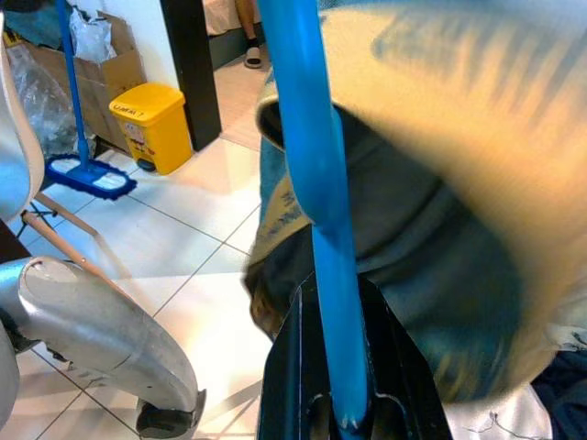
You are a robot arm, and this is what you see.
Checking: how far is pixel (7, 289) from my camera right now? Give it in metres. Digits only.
0.363
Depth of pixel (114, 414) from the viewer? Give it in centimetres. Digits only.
90.7
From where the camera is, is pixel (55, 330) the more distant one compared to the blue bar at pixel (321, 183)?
Yes.
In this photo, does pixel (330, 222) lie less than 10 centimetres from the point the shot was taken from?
Yes.
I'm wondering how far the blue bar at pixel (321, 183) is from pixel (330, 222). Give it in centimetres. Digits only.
0.7
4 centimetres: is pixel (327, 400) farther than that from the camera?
Yes.
